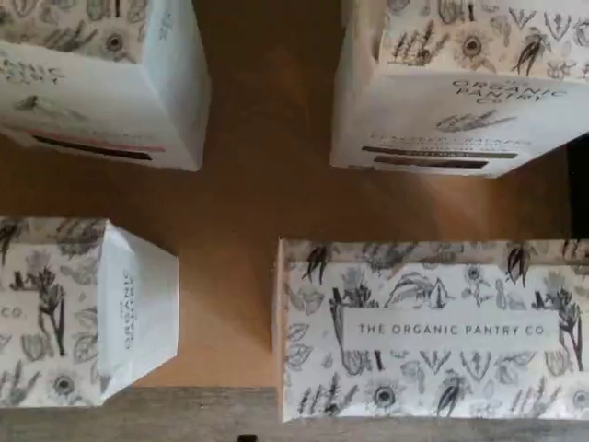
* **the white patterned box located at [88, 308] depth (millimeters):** 188
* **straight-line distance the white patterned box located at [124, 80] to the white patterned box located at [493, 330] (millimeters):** 173
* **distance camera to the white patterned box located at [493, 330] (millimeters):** 197
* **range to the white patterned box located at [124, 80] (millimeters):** 228
